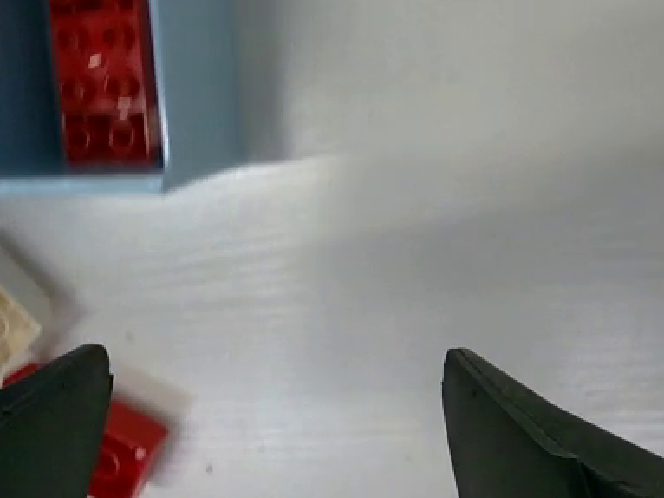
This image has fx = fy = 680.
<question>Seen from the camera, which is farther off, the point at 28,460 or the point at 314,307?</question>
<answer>the point at 314,307</answer>
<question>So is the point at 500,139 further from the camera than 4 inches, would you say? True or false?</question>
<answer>true</answer>
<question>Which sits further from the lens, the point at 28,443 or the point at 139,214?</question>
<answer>the point at 139,214</answer>
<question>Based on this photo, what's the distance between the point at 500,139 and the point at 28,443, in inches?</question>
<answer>roughly 6.9 inches</answer>
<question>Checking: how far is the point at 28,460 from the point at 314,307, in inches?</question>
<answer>roughly 6.0 inches</answer>
